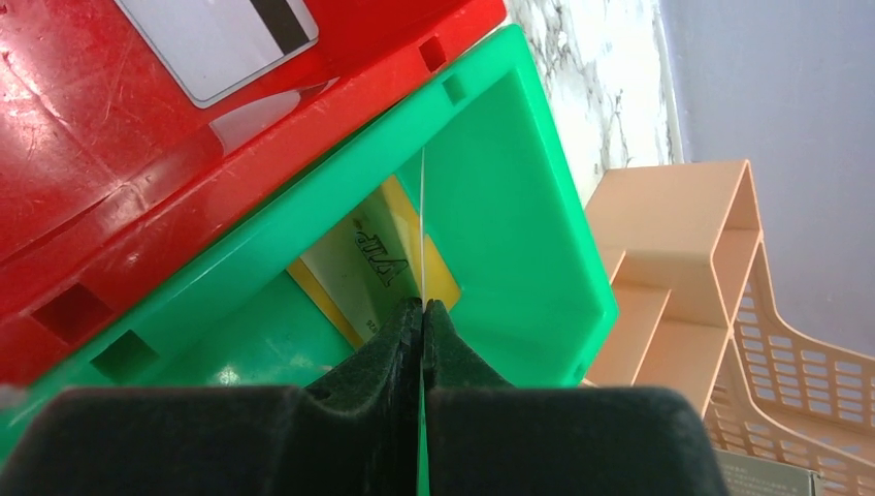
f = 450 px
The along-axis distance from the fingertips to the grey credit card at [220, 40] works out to 0.063 m.
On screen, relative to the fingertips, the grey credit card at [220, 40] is higher.
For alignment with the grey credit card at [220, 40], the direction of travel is left.
